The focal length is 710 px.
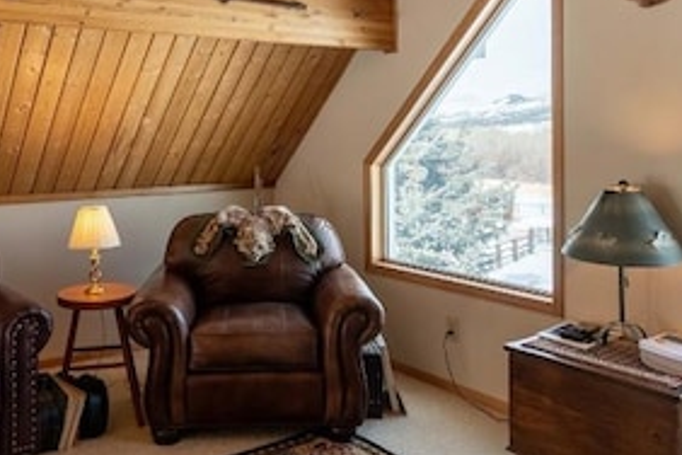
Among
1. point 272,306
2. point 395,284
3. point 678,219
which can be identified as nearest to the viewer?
point 678,219

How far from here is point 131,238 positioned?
468 centimetres

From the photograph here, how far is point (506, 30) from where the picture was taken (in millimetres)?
3779

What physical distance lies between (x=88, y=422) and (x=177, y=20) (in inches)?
78.5

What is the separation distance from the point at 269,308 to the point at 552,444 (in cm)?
142

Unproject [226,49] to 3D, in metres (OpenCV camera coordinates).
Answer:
(-0.66, -1.01, 3.92)

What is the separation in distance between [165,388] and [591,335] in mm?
1876

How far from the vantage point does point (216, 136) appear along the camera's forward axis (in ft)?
15.1

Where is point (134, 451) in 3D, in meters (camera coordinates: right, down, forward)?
(-0.96, 1.02, 3.27)

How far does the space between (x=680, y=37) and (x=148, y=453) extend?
289 centimetres

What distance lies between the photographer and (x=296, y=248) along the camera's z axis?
395cm

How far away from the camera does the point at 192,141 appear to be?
453 cm

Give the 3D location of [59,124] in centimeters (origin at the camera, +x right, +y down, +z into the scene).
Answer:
(-160, -58, 382)

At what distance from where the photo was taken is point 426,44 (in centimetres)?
404

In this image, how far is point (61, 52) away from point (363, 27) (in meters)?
1.70

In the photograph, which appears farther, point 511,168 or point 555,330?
point 511,168

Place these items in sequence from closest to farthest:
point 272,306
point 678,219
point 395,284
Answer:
point 678,219
point 272,306
point 395,284

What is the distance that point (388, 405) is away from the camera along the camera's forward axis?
12.3ft

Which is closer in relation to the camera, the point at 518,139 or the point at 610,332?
the point at 610,332

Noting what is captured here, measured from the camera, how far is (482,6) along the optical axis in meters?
3.71

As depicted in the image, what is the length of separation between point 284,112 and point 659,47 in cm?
235

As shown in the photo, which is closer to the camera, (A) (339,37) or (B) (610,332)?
(B) (610,332)

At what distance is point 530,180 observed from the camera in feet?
12.4
